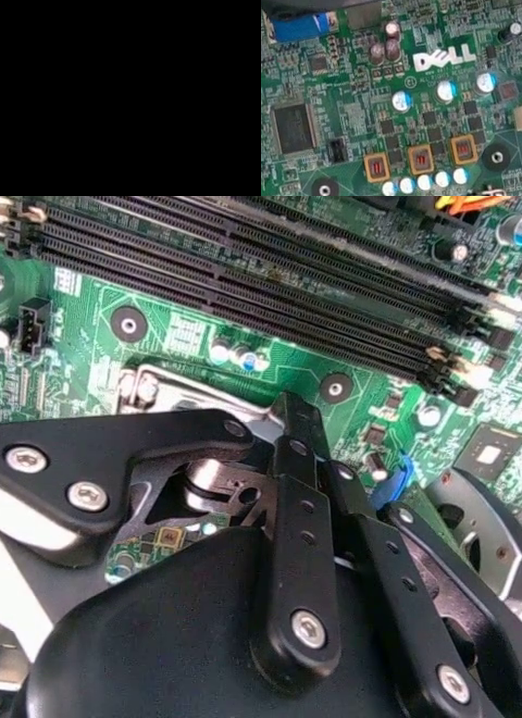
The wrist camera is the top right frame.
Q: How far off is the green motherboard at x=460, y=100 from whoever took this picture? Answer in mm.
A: I'd say 170 millimeters.
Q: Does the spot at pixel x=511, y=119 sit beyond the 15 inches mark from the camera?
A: no
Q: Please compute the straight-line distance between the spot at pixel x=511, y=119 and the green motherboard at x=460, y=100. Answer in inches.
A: Best guess: 0.9 inches.
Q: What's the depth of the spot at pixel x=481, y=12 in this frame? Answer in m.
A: Maybe 0.176 meters.
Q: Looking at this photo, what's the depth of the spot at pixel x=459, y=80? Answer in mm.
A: Roughly 171 millimeters from the viewpoint.
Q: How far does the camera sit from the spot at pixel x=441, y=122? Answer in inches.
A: I'd estimate 6.6 inches.
